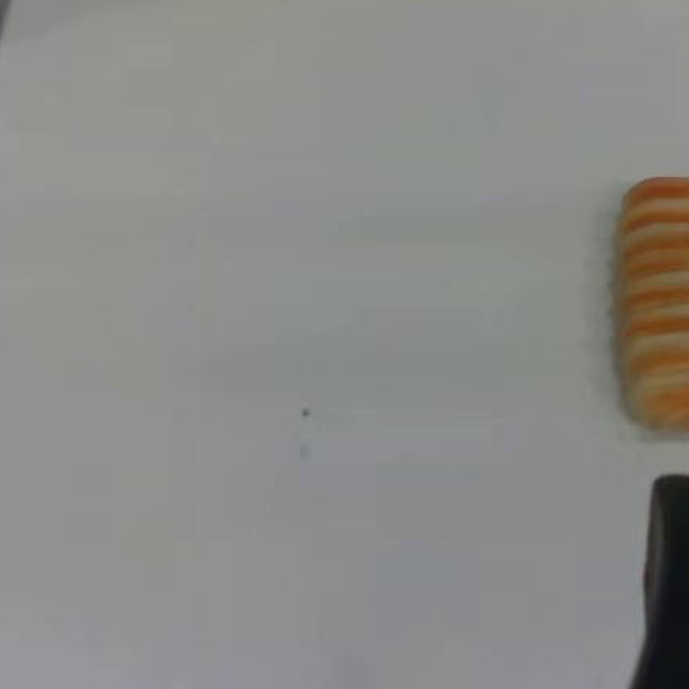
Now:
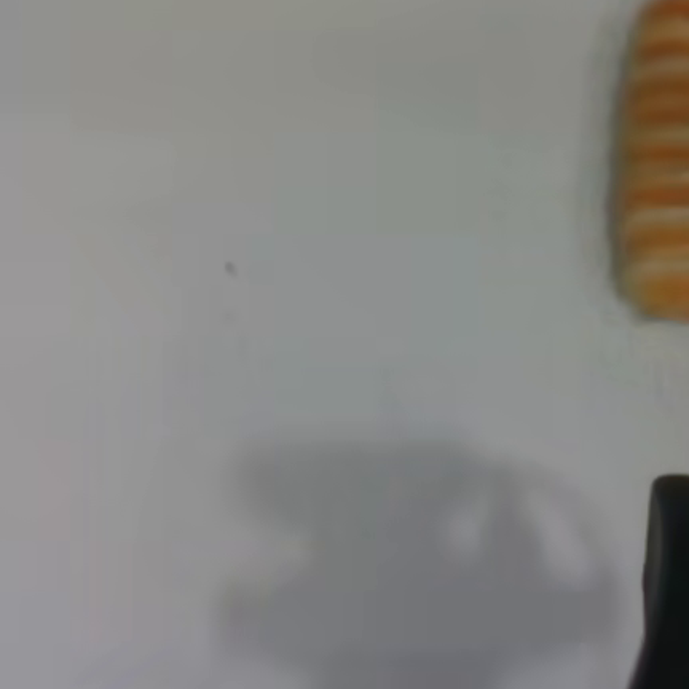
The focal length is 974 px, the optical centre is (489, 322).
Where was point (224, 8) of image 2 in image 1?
[299, 217]
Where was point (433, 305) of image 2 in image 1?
[471, 431]
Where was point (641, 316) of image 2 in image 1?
[646, 432]
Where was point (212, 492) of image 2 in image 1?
[284, 596]
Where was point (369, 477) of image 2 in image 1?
[421, 579]
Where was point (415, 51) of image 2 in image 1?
[449, 240]
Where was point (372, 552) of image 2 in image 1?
[425, 646]
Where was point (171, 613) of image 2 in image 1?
out of view
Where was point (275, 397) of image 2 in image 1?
[338, 513]
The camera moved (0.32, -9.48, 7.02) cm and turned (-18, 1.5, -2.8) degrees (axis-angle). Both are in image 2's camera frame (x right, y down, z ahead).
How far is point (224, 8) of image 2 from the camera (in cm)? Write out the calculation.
Same point in image 1: (299, 217)
Lens distortion: small
Corrected for the turn = (299, 217) rotated by (18, -1.5, 2.8) degrees = (267, -128)
Disparity in y = -128 - 8 = -136 px
Pixels from centre = -128 - 322 = -450 px
Depth = (focal length × move down - pixels from centre × move ahead) / disparity = (974 × (-9.48) - (-450) × 7.02) / (-136) = (-9233.52 - (-3159)) / (-136) = -6074.52 / (-136) = 44.7 cm
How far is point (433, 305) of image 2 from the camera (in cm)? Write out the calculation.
Same point in image 1: (471, 431)
Lens distortion: small
Corrected for the turn = (471, 431) rotated by (18, -1.5, 2.8) degrees = (447, 120)
Disparity in y = 120 - 305 = -185 px
Pixels from centre = 120 - 322 = -202 px
Depth = (focal length × move down - pixels from centre × move ahead) / disparity = (974 × (-9.48) - (-202) × 7.02) / (-185) = (-9233.52 - (-1418.04)) / (-185) = -7815.48 / (-185) = 42.2 cm
